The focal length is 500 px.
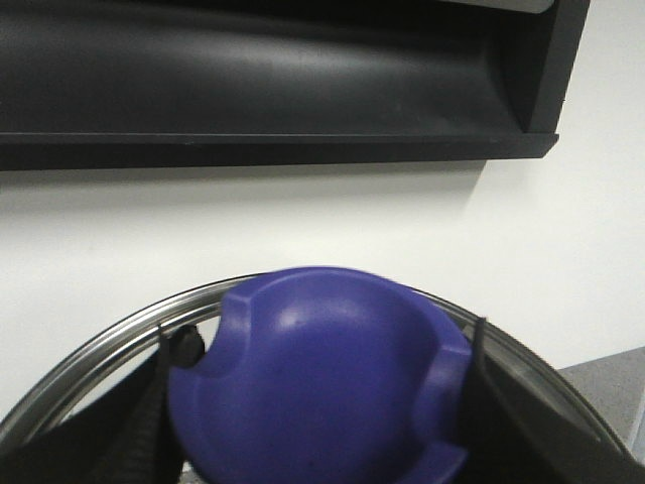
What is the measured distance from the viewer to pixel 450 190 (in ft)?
1.654

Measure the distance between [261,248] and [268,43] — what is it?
16.7 centimetres

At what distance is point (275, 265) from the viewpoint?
1.446ft

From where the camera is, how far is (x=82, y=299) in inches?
14.83

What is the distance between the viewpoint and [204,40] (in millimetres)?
338

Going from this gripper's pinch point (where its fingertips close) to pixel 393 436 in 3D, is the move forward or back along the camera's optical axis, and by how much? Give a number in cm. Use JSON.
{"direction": "back", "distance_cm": 2.2}

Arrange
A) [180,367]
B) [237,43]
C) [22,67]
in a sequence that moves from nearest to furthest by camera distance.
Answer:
[180,367]
[22,67]
[237,43]

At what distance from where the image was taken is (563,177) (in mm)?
564

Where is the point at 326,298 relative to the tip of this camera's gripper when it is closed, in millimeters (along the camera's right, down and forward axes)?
(1, -15, 1)

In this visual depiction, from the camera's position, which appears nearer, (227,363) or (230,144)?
(227,363)

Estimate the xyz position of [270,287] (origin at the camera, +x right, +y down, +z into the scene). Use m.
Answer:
(-0.012, 0.015, 0.112)

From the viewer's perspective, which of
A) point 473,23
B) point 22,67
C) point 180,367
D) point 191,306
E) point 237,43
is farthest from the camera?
point 473,23

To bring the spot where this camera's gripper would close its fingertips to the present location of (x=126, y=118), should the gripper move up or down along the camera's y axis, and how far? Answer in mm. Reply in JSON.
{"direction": "up", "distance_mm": 96}

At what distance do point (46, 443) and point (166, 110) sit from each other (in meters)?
0.278

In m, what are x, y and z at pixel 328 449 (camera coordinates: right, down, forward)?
(0.001, 0.042, 0.093)

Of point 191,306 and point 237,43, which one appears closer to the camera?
point 191,306

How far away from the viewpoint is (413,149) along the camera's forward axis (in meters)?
0.387

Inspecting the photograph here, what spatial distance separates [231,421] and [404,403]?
3.4 cm

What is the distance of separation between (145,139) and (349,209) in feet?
0.685

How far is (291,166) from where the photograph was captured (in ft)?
1.382

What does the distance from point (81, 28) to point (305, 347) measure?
283mm

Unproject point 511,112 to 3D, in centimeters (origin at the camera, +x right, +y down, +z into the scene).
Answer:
(16.6, -9.6, 44.1)

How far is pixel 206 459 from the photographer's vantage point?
0.080 meters

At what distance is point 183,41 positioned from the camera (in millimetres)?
332

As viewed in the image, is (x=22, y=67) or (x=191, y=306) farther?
(x=22, y=67)

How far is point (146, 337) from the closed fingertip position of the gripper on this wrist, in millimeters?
76

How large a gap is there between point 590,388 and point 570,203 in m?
0.243
